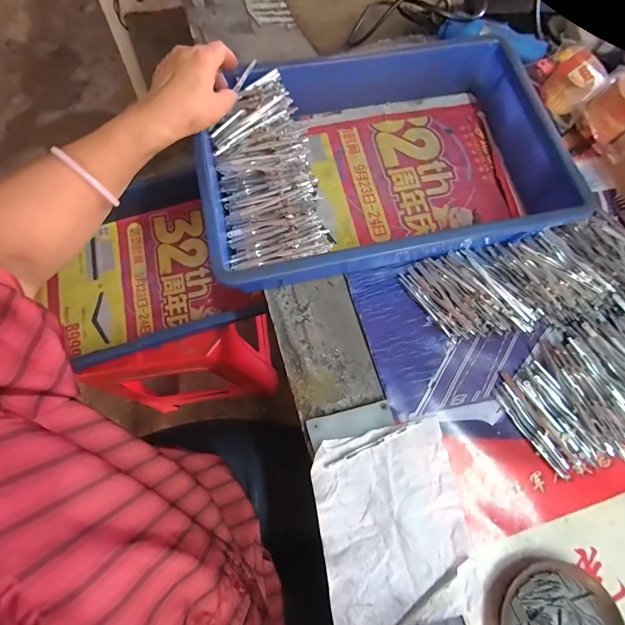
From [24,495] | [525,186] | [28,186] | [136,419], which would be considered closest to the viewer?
[24,495]

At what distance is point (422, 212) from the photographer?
0.44 metres

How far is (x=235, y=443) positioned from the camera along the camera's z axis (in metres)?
0.47

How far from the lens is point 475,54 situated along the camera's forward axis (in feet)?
1.50

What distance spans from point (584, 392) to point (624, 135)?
35.7cm

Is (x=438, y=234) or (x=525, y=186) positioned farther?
(x=525, y=186)

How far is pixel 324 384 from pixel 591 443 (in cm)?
29.2

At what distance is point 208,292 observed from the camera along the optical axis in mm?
584

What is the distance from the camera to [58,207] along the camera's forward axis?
0.29 m

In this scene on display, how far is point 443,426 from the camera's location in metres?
0.37

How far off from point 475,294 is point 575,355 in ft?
0.42

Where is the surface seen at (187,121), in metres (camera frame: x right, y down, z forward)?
(-0.124, -0.189, 0.324)

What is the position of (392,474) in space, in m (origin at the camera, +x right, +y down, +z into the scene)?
(0.083, 0.168, 0.341)

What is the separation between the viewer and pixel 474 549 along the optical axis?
12.99 inches

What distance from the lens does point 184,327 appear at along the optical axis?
0.49 meters

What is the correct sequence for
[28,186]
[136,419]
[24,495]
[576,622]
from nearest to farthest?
[24,495]
[28,186]
[576,622]
[136,419]

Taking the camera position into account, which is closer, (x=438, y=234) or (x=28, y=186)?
(x=28, y=186)

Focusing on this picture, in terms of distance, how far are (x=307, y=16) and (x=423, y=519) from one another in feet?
2.49

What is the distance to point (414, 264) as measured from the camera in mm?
422

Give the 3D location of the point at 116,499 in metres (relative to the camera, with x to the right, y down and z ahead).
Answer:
(-0.135, 0.129, 0.226)

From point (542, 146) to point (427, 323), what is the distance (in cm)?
27.4

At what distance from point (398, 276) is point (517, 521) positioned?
0.966ft
